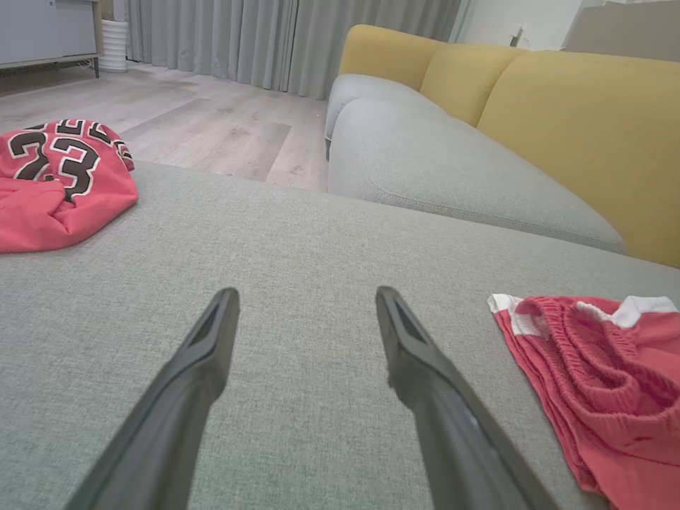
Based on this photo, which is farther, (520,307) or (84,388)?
(520,307)

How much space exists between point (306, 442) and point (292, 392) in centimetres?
2.8

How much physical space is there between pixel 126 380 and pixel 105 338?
3.3 cm

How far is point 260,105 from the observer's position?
8.740ft

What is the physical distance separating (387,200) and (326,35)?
3.263 meters

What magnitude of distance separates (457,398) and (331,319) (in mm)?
176

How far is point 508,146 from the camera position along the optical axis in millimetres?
1329

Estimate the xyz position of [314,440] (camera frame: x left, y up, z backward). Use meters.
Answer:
(0.013, -0.095, -0.173)

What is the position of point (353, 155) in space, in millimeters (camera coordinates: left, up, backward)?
(-33, 246, -874)

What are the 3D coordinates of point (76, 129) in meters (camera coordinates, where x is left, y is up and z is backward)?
(0.266, 0.128, -0.325)

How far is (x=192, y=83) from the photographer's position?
2.879m

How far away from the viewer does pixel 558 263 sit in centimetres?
40.9

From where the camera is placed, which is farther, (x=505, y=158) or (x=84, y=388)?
(x=505, y=158)

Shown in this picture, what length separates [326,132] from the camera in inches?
71.74

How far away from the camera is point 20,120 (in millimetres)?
1420

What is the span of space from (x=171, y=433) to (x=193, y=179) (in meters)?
0.398

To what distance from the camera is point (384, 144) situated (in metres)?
0.860

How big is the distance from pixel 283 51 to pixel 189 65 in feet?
3.119

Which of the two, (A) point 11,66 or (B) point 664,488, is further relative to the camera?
(A) point 11,66

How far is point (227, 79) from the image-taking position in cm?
340.5

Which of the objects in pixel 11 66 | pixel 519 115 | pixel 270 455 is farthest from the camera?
pixel 11 66

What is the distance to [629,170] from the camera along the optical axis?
81.6 centimetres

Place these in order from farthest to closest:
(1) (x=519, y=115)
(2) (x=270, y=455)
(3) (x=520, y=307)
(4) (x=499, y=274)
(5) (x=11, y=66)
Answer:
(5) (x=11, y=66) → (1) (x=519, y=115) → (4) (x=499, y=274) → (3) (x=520, y=307) → (2) (x=270, y=455)
